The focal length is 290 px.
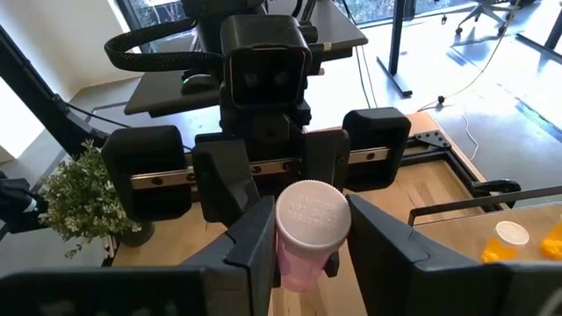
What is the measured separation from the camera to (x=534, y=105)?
2.074m

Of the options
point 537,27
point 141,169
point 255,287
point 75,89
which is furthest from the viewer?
point 75,89

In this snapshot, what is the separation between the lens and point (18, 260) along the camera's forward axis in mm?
1510

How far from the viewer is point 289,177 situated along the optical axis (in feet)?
0.584

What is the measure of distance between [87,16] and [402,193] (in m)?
3.790

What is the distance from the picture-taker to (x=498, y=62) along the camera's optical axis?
101.06 inches

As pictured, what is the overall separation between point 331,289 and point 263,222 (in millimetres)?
438

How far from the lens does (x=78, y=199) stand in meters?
0.447

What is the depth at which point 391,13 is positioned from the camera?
11.162 ft

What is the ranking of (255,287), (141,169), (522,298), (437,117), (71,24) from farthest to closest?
(71,24)
(437,117)
(141,169)
(255,287)
(522,298)

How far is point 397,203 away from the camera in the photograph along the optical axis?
1.870 ft

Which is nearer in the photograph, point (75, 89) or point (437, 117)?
point (437, 117)

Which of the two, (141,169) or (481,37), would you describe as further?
(481,37)

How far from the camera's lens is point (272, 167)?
0.172 m

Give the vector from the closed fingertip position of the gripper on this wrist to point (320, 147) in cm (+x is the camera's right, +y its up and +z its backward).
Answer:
(0.9, 2.5, -5.6)

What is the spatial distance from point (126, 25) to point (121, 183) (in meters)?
3.979

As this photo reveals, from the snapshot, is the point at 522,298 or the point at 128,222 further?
the point at 128,222

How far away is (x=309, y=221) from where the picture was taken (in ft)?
0.306

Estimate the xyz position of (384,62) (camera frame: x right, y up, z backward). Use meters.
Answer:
(0.967, 0.949, -2.814)

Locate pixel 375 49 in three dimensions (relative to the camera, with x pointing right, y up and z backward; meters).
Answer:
(0.957, 1.173, -3.059)

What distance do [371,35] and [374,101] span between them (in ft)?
4.565

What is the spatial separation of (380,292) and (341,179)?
92 millimetres

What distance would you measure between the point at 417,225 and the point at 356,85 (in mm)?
2363

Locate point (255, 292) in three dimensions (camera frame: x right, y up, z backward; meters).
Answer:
(-0.007, -0.030, -0.064)

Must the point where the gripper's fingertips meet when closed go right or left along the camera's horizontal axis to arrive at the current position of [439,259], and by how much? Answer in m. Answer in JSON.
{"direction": "right", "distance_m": 0.022}

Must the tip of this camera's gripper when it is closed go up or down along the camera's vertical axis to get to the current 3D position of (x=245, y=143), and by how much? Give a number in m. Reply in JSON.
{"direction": "up", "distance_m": 0.027}

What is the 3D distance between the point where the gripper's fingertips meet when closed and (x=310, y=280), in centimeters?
3.4
